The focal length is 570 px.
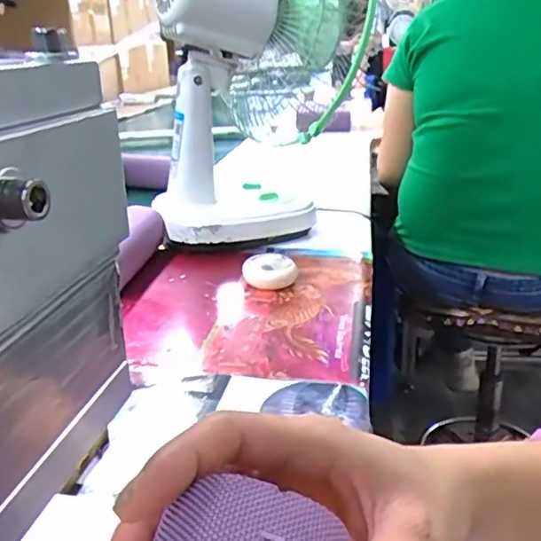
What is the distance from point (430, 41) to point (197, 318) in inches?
26.81

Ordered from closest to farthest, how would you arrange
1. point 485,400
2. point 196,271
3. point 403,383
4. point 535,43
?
point 196,271 → point 535,43 → point 485,400 → point 403,383

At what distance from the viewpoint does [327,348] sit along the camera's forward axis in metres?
0.548

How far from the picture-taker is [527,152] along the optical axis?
3.103ft

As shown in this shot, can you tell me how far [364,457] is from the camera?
0.662 feet

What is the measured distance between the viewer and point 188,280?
71.3 centimetres

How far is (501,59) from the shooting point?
0.953m

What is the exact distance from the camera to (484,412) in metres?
1.319

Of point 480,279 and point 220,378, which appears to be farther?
point 480,279

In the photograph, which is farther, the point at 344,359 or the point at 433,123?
the point at 433,123

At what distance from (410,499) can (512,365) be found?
1832mm

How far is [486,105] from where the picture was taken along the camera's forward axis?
950 mm

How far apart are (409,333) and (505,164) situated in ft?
2.898

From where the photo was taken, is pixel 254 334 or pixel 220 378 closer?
pixel 220 378

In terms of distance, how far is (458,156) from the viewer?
0.970m

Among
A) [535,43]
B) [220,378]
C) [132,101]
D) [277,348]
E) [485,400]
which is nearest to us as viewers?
[220,378]

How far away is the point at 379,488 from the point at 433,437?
1.379 meters

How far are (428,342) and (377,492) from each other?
66.12 inches

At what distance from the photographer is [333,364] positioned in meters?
0.520

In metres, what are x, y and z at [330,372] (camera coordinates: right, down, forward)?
(0.053, 0.089, 0.504)

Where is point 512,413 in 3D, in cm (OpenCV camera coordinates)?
(79.4, 47.1, 188.8)

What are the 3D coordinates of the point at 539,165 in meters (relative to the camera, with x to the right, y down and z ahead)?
(0.443, -0.173, 0.945)

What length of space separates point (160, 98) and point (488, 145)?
2129 millimetres
